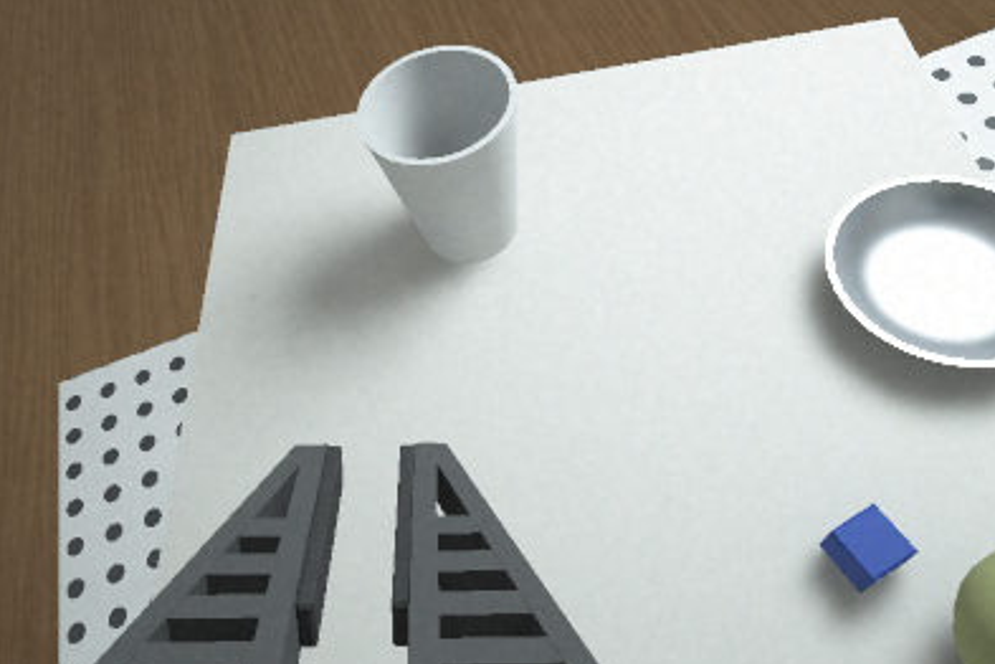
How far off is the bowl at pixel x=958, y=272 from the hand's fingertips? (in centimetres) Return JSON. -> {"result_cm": 29.8}
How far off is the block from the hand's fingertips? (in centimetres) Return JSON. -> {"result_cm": 21.1}
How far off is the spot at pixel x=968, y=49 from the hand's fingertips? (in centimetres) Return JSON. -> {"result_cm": 40.3}
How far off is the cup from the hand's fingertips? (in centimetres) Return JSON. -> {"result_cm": 26.0}
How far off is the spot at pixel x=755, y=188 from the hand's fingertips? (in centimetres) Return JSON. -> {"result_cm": 29.8}
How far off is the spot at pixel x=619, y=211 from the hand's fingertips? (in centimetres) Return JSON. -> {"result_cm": 27.5}
